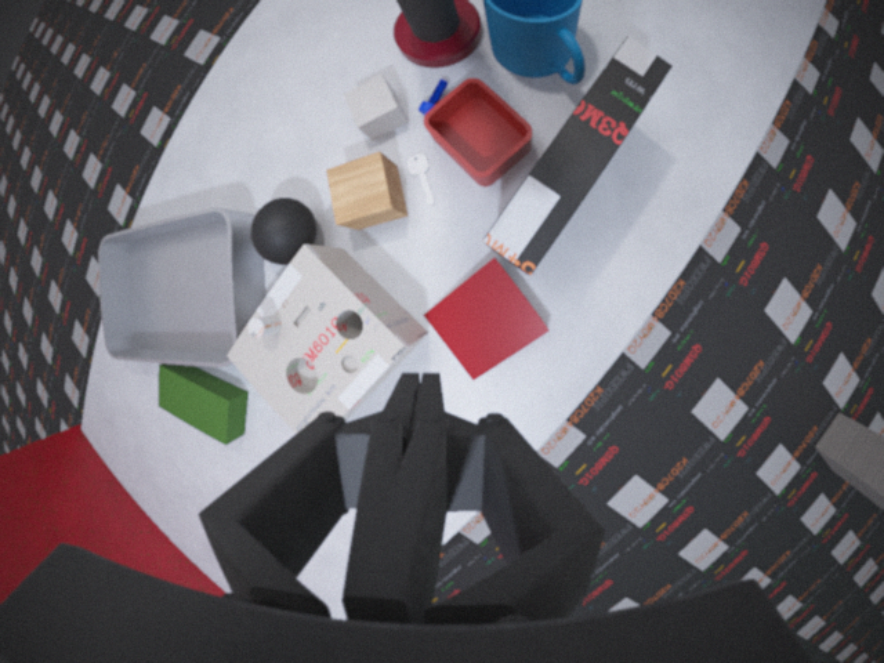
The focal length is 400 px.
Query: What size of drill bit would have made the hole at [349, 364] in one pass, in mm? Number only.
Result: 16
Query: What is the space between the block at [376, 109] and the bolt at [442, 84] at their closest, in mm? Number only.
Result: 13
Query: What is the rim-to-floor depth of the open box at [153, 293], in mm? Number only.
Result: 53
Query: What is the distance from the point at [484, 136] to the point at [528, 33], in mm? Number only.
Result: 109
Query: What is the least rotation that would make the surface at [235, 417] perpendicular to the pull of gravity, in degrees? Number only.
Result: 90
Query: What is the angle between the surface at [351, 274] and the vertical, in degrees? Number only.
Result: 0
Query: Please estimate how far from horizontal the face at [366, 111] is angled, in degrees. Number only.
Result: 0
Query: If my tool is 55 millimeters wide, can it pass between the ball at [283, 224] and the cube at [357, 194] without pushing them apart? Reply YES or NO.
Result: NO.
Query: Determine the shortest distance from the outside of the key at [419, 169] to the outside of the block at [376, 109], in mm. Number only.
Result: 36
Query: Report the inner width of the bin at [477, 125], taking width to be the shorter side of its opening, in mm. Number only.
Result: 58
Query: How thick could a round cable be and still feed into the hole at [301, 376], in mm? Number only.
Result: 33
